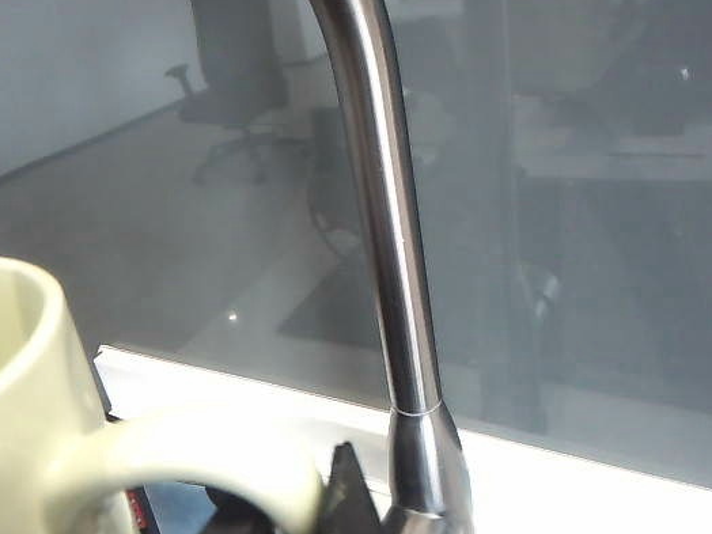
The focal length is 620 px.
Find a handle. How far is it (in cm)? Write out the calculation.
Position in the image: (205, 446)
Edges: (48, 472), (321, 484)
Apparent size = sqrt((321 - 48)^2 + (484 - 472)^2) = 273 px
Real size ≈ 3.5 cm
Depth = focal length * real size / apparent size = 620 * 3.5 / 273 = 7.9 cm
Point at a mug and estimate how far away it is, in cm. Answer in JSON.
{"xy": [30, 470], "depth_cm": 7.8}
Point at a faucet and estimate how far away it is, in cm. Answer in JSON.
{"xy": [427, 523], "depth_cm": 29.9}
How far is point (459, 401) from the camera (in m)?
0.379
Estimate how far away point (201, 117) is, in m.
0.362
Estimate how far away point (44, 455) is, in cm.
8.0
